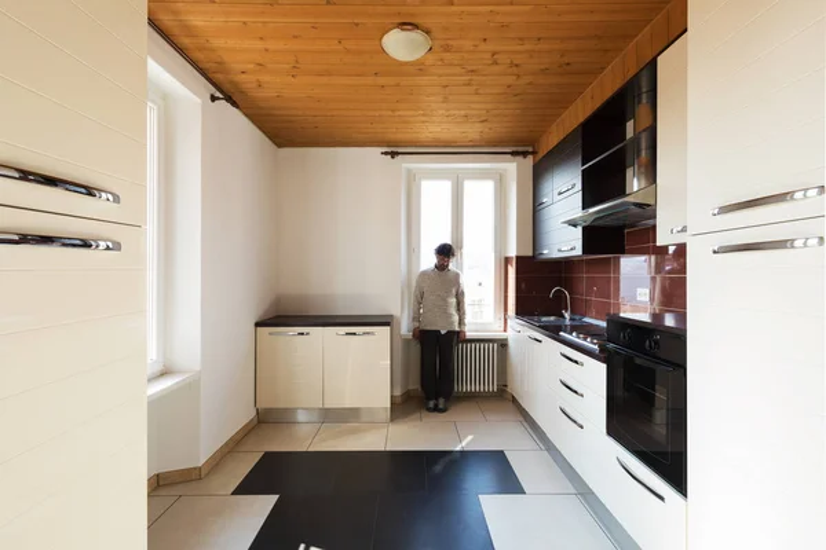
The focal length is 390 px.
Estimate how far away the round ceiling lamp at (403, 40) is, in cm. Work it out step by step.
Edge pixels: (380, 42), (432, 42)
True span ≈ 26.9 cm
Span in the image = 432 - 380 = 52 px
Distance from the camera = focal length * true span / span in the image = 390 * 26.9 / 52 = 201.8 cm
